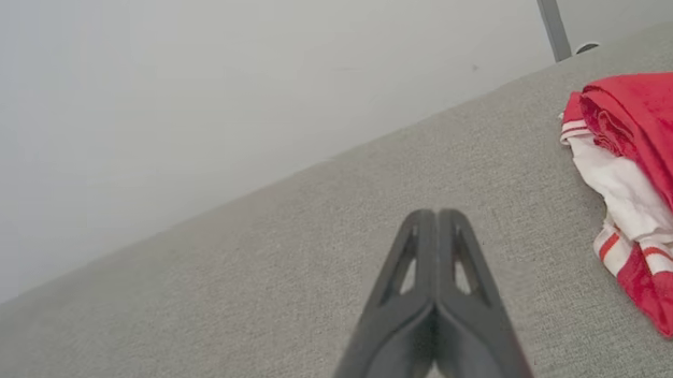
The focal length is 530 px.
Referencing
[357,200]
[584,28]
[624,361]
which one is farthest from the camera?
[584,28]

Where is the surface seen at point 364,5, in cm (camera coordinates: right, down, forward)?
(3.2, -21.7, 62.0)

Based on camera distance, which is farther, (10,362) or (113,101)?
(113,101)

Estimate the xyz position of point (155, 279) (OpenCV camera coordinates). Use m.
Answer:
(-0.139, 0.070, 0.458)

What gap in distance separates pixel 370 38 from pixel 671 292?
19.78 inches

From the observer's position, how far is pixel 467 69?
2.150 ft

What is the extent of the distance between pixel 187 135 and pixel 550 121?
1.657 ft

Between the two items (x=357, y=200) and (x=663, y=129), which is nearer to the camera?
(x=663, y=129)

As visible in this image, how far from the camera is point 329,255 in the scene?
0.360 meters

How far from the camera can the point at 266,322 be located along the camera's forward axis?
33.9 cm

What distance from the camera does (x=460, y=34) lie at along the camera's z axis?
0.631 m

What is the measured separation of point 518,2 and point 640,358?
50.4 cm

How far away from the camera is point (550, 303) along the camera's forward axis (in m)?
0.246

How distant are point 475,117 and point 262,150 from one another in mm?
379

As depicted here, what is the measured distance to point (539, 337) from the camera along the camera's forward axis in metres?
0.236

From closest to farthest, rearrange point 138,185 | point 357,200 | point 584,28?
point 357,200 < point 584,28 < point 138,185

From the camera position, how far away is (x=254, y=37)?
65.3 centimetres

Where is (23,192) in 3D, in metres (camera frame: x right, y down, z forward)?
(-0.417, 0.002, 0.797)

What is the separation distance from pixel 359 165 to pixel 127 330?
20.3 centimetres

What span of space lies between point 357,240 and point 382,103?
0.363 meters

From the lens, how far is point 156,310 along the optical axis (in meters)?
0.414

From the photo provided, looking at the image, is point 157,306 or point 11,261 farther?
point 11,261

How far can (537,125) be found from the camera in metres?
0.367
